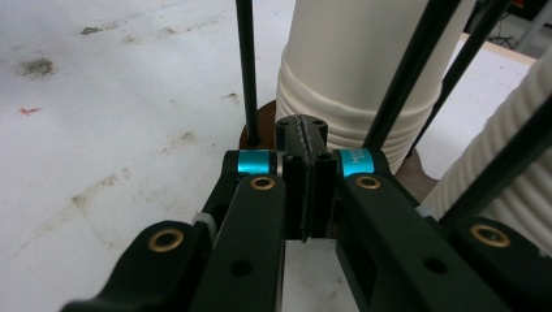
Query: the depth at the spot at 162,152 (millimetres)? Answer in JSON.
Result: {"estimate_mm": 173}
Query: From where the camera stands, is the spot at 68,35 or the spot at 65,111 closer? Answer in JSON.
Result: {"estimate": "spot at 65,111"}
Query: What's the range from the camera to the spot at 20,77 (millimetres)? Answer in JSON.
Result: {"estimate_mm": 214}
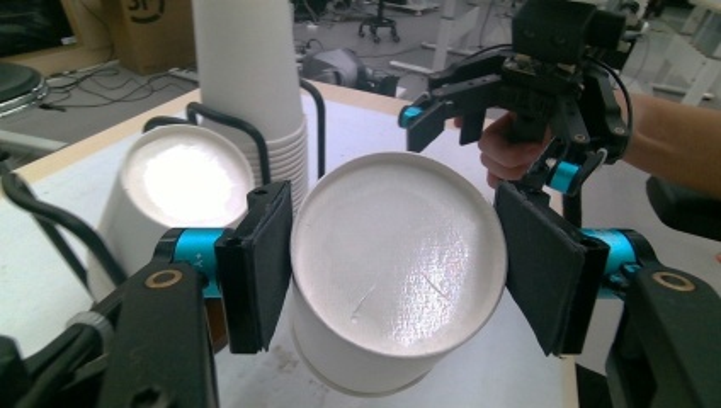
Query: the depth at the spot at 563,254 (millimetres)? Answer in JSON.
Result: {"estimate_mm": 76}
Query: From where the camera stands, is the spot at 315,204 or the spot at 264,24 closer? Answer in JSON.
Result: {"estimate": "spot at 315,204"}
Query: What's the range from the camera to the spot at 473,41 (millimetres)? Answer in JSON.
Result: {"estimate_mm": 3254}
